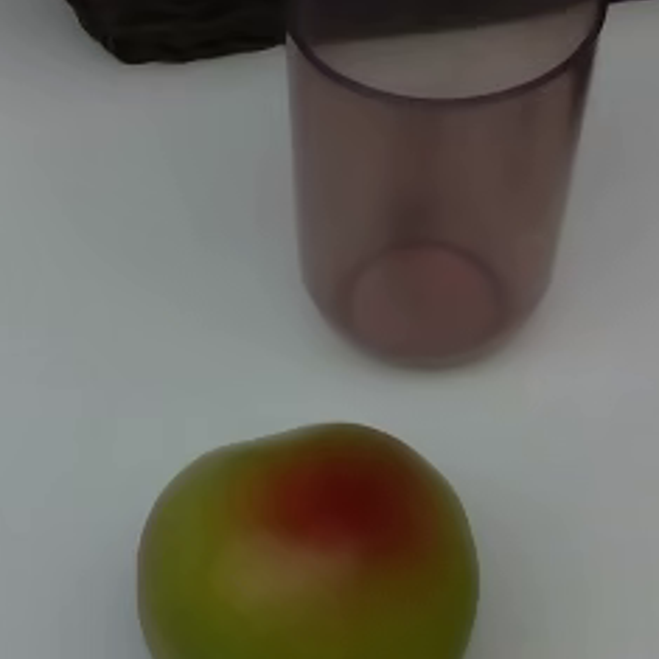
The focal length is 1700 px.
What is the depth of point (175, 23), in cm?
48.7
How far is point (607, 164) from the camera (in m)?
0.476
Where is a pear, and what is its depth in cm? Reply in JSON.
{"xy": [315, 632], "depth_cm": 33.3}
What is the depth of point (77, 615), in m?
0.399
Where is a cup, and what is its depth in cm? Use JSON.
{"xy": [444, 124], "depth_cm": 35.3}
